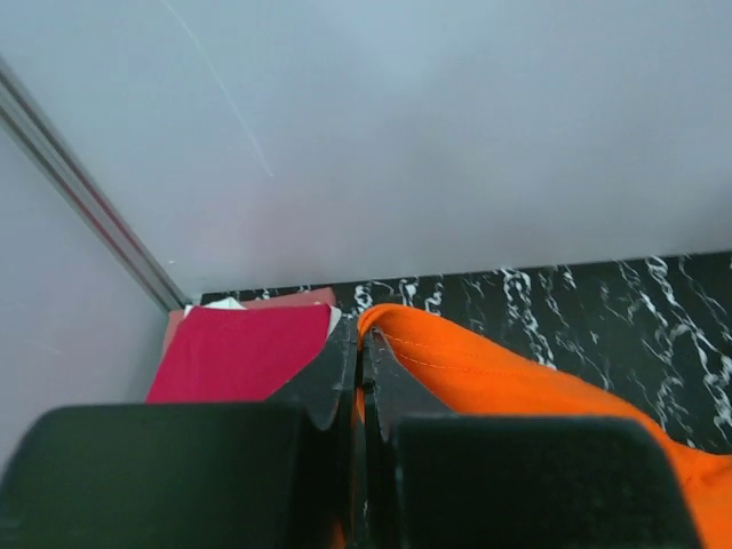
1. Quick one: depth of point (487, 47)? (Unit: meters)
Approximately 0.428 m.
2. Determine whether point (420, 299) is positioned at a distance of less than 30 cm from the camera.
No.
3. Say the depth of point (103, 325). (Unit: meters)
Approximately 0.577 m.
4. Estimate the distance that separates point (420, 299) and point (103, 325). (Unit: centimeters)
Approximately 44.1 cm.
